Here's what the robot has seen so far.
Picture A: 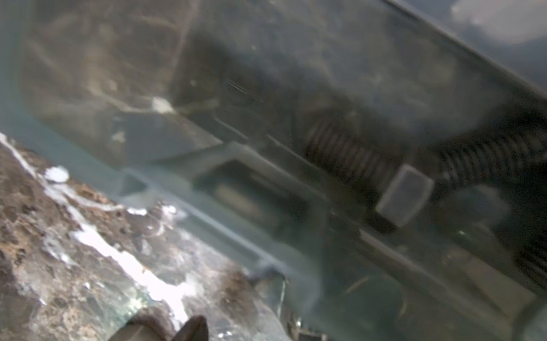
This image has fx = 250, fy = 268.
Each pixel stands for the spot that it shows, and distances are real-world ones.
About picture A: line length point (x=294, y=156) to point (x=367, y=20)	4.4cm.
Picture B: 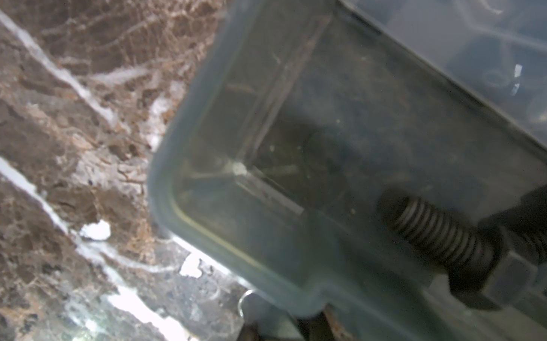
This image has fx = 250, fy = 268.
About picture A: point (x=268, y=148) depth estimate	9.0cm.
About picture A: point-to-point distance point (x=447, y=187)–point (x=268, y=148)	5.6cm.
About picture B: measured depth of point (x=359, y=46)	8.3cm.
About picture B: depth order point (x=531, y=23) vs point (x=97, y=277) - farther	Point (x=97, y=277).
